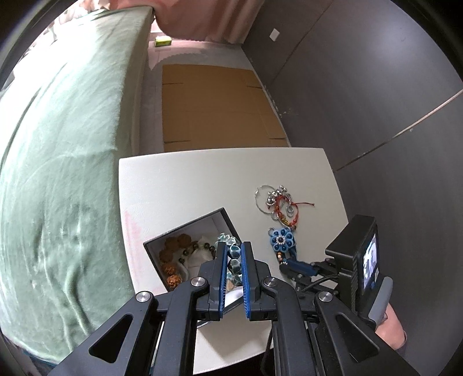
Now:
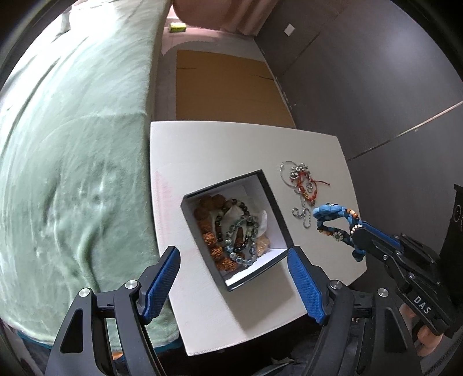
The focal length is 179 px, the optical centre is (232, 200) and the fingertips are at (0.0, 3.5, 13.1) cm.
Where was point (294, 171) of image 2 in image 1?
[271, 197]
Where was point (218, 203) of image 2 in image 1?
[183, 243]
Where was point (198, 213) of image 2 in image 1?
[162, 256]
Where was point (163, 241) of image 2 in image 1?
[137, 279]
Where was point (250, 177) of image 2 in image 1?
[214, 215]
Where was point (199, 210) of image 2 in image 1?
[163, 253]
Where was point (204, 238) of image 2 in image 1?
[168, 280]
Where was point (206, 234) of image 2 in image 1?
[171, 277]
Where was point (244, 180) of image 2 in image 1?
[210, 217]
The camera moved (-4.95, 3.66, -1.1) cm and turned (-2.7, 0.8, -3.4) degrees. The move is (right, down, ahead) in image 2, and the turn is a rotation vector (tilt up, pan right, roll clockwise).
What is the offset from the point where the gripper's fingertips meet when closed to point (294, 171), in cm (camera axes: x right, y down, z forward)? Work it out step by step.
In image 1: (271, 197)
Lens distortion: too large to triangulate
Estimated depth ≈ 30.9 cm
Right of the camera ≈ 11.3 cm
Down from the camera ≈ -5.3 cm
Offset = (right, down, depth) - fingertips = (11.3, -5.3, 30.9) - (0.0, 3.5, 13.1) = (11.3, -8.8, 17.8) cm
Would the fingertips close on that exact spot? no
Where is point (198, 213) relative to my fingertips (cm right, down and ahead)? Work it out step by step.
In image 1: (162, 256)
Lens distortion: too large to triangulate
Estimated depth ≈ 20.7 cm
Right of the camera ≈ -4.1 cm
Down from the camera ≈ 1.5 cm
Offset = (right, down, depth) - fingertips = (-4.1, 1.5, 20.7) - (0.0, 3.5, 13.1) = (-4.1, -2.0, 7.6) cm
Would the fingertips close on that exact spot? no
